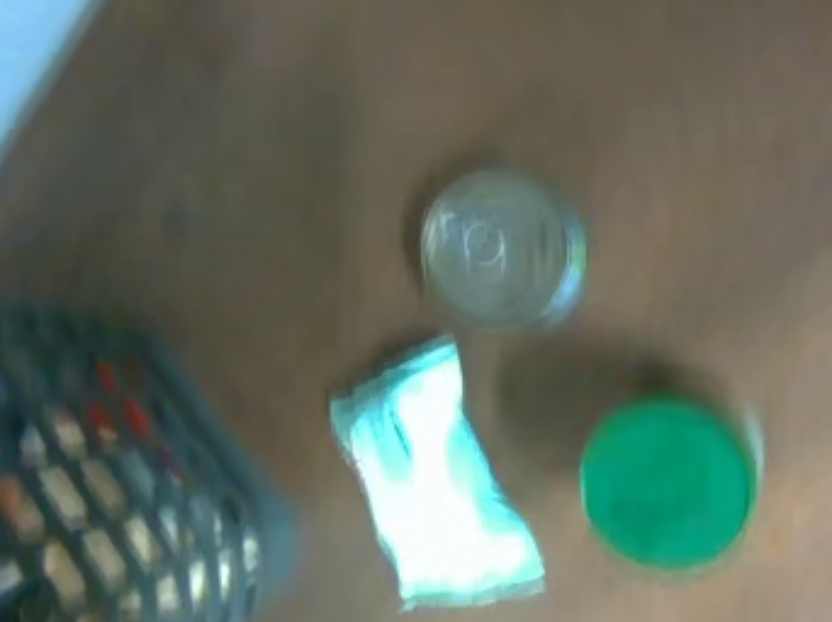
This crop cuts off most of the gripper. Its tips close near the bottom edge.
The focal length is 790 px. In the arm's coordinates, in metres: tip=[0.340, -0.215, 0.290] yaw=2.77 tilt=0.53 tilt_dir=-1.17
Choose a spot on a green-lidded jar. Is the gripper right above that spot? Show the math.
Green-lidded jar: at (672, 462)
Going straight down, the gripper lands at: (719, 373)
Error right in the picture ≈ -0.008 m
Error up in the picture ≈ -0.027 m
Picture right, in the arm's axes = (cos(yaw), sin(yaw)) = (cos(2.77), sin(2.77)) = (-0.932, 0.363)
Picture up, in the arm's axes = (-sin(yaw), cos(yaw)) = (-0.363, -0.932)
Move = error right · picture right + error up · picture up = -0.008 · (-0.932, 0.363) + (-0.027) · (-0.363, -0.932) = (0.017, 0.022) m
Target = tip + move = (0.340, -0.215) + (0.017, 0.022) = (0.357, -0.193) m
Distance to move = √(0.017² + 0.022²) = 0.028 m
Lined up (within 0.02 m)? 0.028 ≥ 0.02, so no
